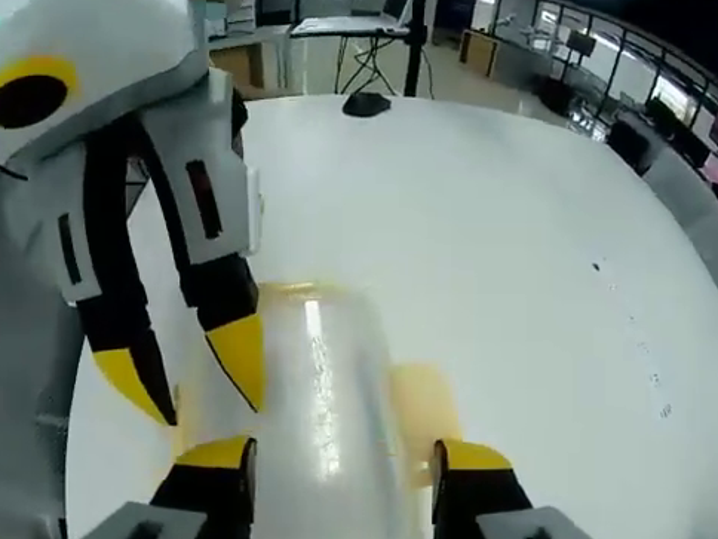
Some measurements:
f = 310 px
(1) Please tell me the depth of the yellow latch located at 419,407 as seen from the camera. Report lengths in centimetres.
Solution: About 21.0 cm from the camera.
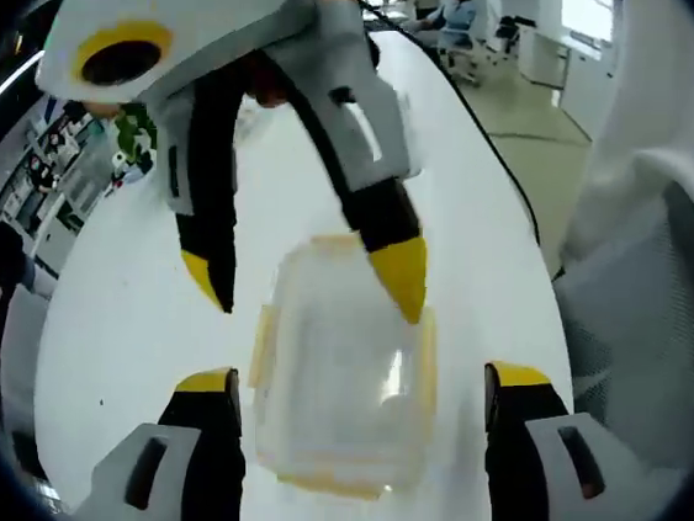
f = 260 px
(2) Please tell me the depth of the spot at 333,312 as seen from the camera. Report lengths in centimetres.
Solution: About 24.8 cm from the camera.
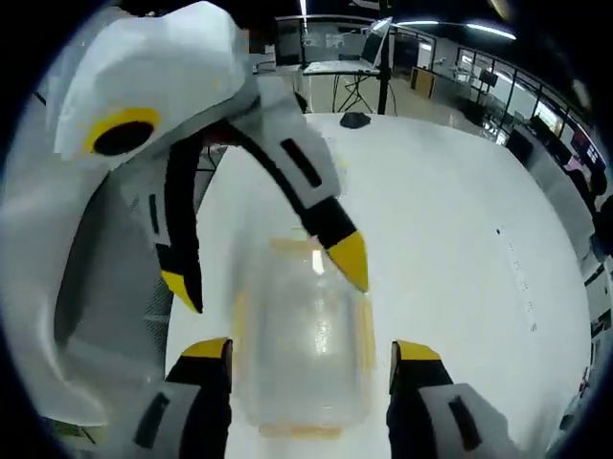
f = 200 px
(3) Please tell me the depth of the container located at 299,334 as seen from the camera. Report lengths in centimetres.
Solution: About 21.7 cm from the camera.
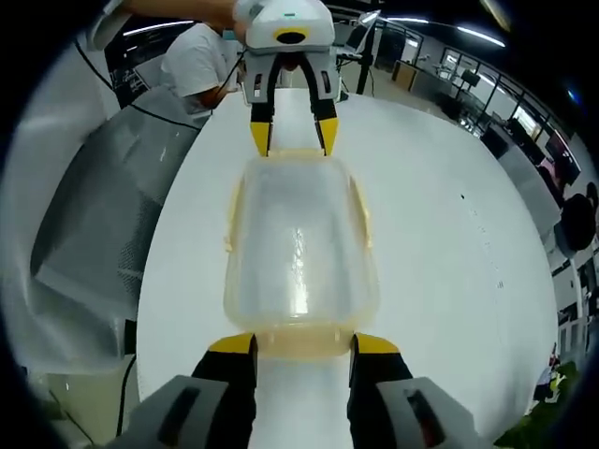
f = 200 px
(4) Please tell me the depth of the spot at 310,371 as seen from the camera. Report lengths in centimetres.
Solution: About 17.4 cm from the camera.
